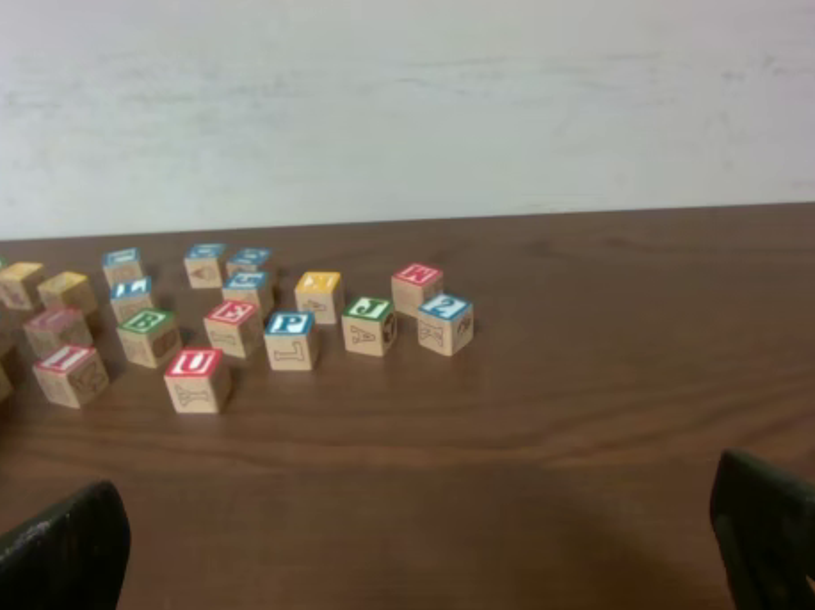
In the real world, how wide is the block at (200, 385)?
~1.5 inches
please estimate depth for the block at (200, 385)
~14.2 inches
